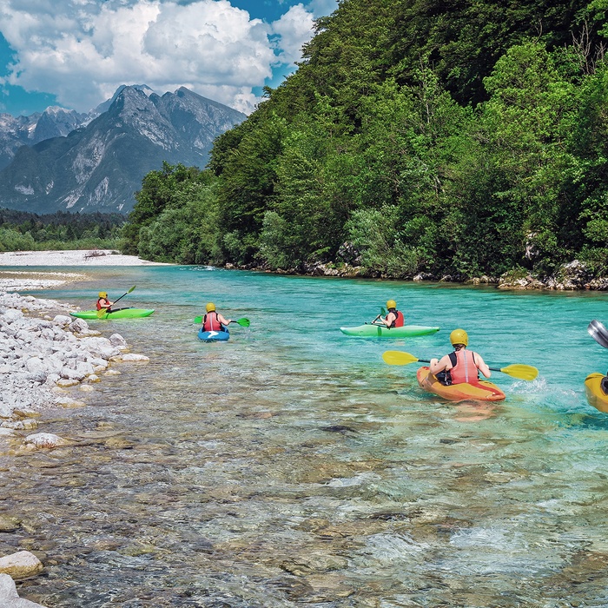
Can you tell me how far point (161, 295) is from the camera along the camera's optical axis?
99.5 ft

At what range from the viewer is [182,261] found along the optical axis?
72.2 m

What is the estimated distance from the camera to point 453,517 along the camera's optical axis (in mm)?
5242

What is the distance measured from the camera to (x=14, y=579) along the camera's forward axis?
163 inches

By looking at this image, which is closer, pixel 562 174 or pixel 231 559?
pixel 231 559

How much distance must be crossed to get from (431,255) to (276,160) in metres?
23.9

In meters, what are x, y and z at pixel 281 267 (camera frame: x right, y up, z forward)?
(-1.64, 2.67, 48.59)

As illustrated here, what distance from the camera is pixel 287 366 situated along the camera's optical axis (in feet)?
40.3

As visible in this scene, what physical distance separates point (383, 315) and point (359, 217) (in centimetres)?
2188

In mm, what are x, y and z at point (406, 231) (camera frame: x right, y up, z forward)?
(5542, 3938, 35594)

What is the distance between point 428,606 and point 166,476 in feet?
10.1

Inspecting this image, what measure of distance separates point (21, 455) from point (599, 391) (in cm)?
696

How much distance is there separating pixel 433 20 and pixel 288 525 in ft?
149

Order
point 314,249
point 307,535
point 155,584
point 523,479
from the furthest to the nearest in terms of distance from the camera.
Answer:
point 314,249
point 523,479
point 307,535
point 155,584

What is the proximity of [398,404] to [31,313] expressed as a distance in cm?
1509

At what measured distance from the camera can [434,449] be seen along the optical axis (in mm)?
7105

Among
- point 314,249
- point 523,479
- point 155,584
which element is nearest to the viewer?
point 155,584

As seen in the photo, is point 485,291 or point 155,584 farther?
point 485,291

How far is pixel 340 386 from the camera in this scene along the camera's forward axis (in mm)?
10477

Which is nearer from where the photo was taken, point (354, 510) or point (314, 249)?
point (354, 510)

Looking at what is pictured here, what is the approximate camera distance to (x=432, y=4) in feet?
141

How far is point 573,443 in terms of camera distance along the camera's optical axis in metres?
7.37

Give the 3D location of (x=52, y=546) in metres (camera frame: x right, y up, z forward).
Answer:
(-1.80, -1.74, 4.70)
